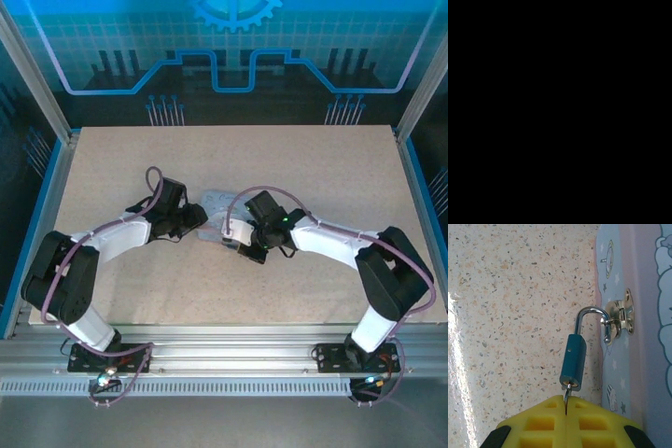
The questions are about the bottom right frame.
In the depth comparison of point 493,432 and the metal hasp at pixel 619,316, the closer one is point 493,432.
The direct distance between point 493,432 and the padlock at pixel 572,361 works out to 44mm.
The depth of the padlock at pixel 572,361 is 87mm.
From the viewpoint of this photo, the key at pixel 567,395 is 87mm away.
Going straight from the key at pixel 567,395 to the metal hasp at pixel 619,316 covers 47mm.
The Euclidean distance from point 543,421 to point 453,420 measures 102mm.
